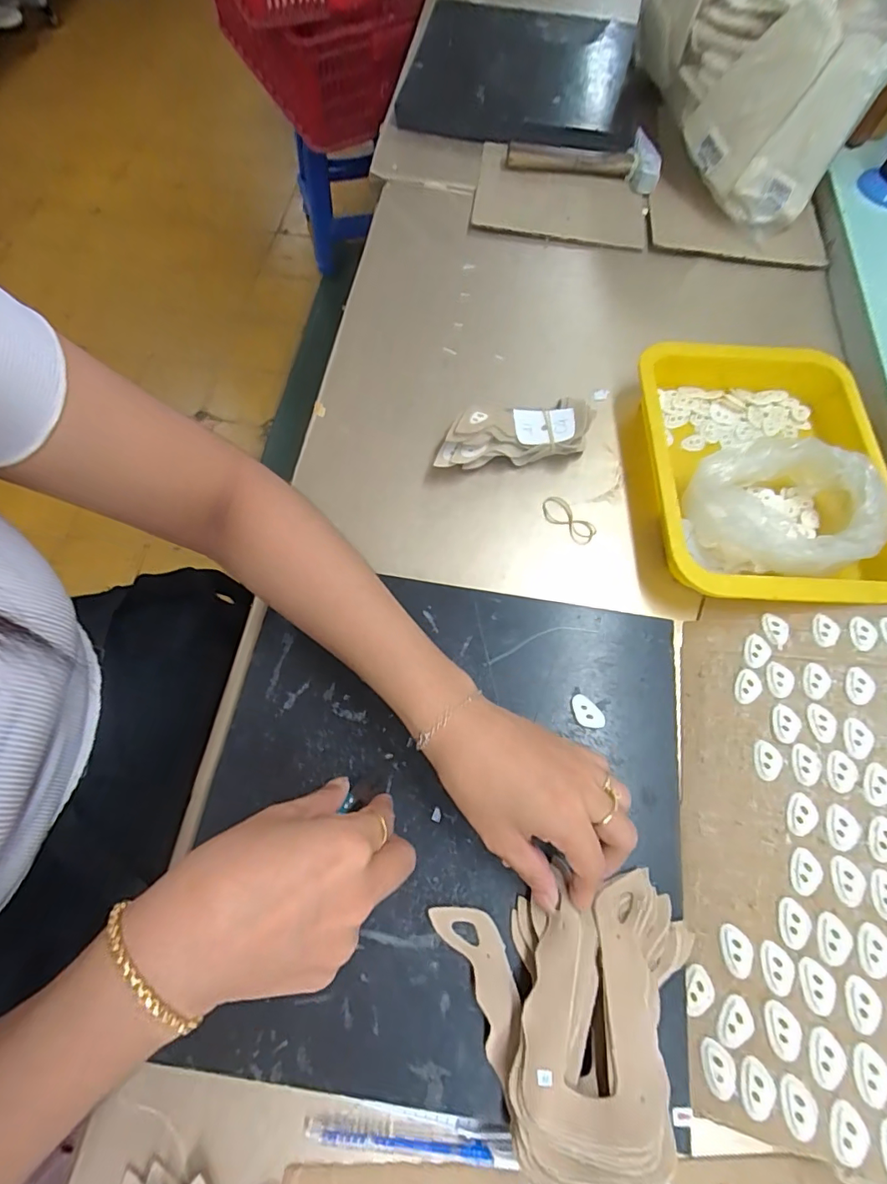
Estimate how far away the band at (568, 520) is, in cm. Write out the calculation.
Edge pixels: (543, 501), (593, 538)
Real size across the view ≈ 5.4 cm
Size in pixels = √((593 - 543)² + (538 - 501)²) = 62 px
Focal length ≈ 500 px
Distance = focal length · real size / size in pixels = 500 · 5.4 / 62 = 43.5 cm
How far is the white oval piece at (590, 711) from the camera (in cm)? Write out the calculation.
Edge pixels: (572, 696), (602, 728)
Real size across the view ≈ 3.0 cm
Size in pixels = √((602 - 572)² + (728 - 696)²) = 44 px
Distance = focal length · real size / size in pixels = 500 · 3.0 / 44 = 34.1 cm
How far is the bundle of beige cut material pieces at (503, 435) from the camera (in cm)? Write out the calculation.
Edge pixels: (440, 444), (589, 428)
Real size across the view ≈ 13.4 cm
Size in pixels = √((589 - 440)² + (444 - 428)²) = 150 px
Distance = focal length · real size / size in pixels = 500 · 13.4 / 150 = 44.7 cm
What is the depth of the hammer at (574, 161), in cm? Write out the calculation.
Edge pixels: (508, 145), (660, 176)
Real size across the view ≈ 19.6 cm
Size in pixels = √((660 - 508)² + (176 - 145)²) = 155 px
Distance = focal length · real size / size in pixels = 500 · 19.6 / 155 = 63.2 cm
